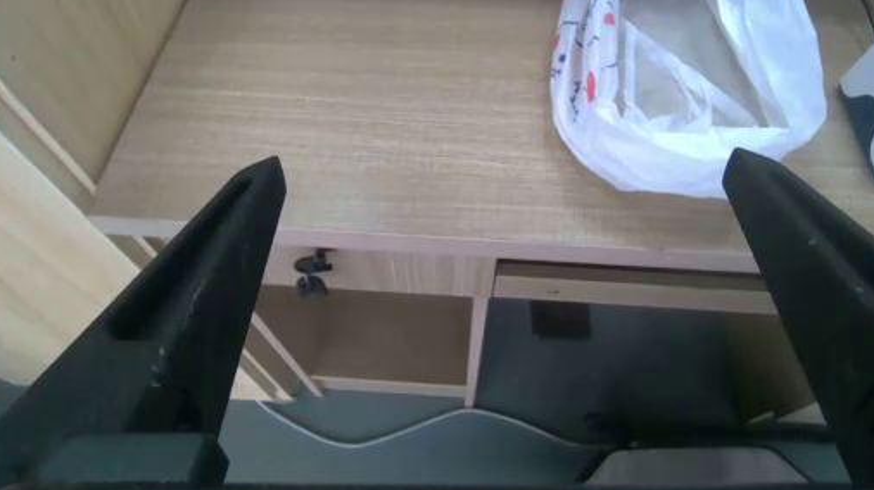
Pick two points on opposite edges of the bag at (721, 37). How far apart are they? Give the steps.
Actual size ≈ 20.6 cm
Edges: (557, 37), (817, 37)
Size in the image = 817 - 557 = 260 px
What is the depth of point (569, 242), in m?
0.420
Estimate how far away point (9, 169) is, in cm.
40.2
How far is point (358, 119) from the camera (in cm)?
47.9
